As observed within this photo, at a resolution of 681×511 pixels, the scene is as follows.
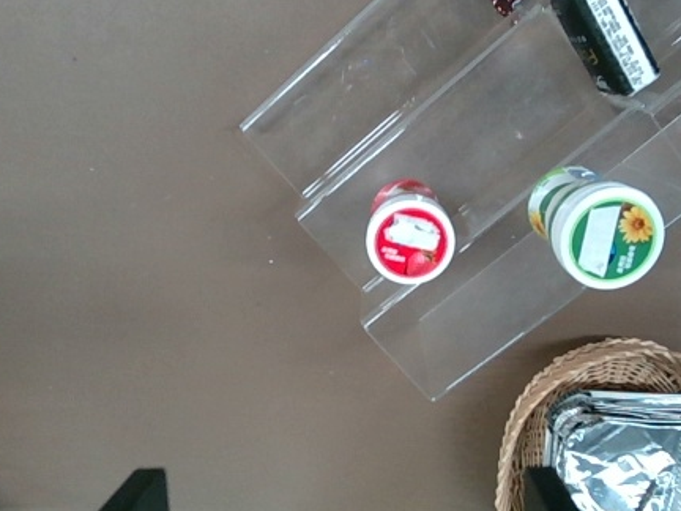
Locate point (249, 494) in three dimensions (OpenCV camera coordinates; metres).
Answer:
(-0.094, 0.250, 0.639)

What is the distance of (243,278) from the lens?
57.0 centimetres

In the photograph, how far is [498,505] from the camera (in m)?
0.547

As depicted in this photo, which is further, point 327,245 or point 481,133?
point 327,245

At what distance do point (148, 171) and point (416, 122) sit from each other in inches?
9.37

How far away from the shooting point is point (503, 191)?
52.7 cm

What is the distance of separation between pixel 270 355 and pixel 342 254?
0.124m

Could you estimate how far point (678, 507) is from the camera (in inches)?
20.34

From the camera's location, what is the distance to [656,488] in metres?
0.515

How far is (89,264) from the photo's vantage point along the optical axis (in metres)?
0.576

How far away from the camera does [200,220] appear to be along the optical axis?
1.825 ft

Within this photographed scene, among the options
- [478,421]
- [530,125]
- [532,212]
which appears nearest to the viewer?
[532,212]

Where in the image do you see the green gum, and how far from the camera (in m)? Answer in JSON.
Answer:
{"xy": [601, 229], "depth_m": 0.301}

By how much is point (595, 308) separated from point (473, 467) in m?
0.206

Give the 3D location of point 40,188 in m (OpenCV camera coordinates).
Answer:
(-0.265, -0.059, 0.559)

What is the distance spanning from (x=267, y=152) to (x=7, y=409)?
374mm

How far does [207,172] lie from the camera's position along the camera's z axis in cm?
54.4

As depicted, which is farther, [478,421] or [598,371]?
[478,421]
